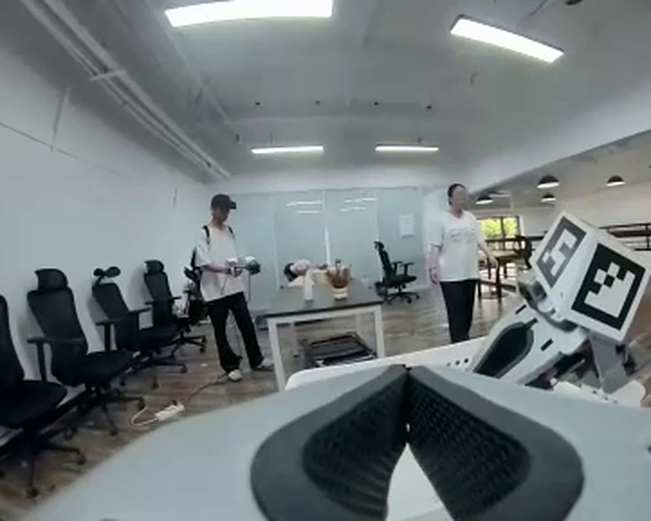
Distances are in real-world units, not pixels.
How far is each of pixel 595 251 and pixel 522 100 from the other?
507.5cm

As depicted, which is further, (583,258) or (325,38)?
(325,38)

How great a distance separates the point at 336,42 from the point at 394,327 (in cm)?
372.4

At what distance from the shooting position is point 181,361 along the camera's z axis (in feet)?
10.209

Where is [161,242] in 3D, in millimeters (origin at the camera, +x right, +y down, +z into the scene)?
(-2274, -213, 3725)

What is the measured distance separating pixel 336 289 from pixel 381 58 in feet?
10.243

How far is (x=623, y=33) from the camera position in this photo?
1249mm

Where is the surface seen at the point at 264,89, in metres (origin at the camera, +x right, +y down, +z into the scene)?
(-1.058, -2.563, 3.836)

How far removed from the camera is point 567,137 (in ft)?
8.410

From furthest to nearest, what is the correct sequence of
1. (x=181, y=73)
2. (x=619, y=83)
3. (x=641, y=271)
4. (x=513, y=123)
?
(x=513, y=123) > (x=181, y=73) > (x=619, y=83) > (x=641, y=271)

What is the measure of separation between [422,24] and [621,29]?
247.4 centimetres

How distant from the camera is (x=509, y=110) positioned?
3.612m

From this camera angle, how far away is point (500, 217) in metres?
4.488

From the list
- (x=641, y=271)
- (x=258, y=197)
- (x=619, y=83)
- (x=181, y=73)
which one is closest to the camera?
(x=641, y=271)

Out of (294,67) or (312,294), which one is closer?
(312,294)

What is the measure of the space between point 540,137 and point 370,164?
10.812ft

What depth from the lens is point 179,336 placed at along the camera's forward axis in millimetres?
3565

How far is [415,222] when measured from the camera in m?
5.414

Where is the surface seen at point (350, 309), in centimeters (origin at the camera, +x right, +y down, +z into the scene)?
(16.9, 34.4, 192.1)

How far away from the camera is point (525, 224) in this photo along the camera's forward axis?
14.377ft

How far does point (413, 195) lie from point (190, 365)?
482.4 cm

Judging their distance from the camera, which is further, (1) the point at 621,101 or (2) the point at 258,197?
(2) the point at 258,197

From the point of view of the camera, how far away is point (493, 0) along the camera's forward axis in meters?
1.718
